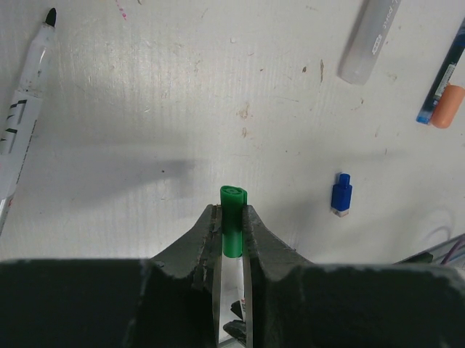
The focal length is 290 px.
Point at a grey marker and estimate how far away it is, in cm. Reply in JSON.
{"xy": [370, 40], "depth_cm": 19.5}
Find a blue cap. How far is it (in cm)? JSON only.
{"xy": [341, 193], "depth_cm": 25.0}
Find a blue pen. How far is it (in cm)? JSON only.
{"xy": [444, 79], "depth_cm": 27.2}
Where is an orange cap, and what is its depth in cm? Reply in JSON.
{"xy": [447, 106], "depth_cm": 27.8}
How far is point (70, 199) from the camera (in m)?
0.15
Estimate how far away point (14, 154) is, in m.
0.12
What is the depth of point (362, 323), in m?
0.03
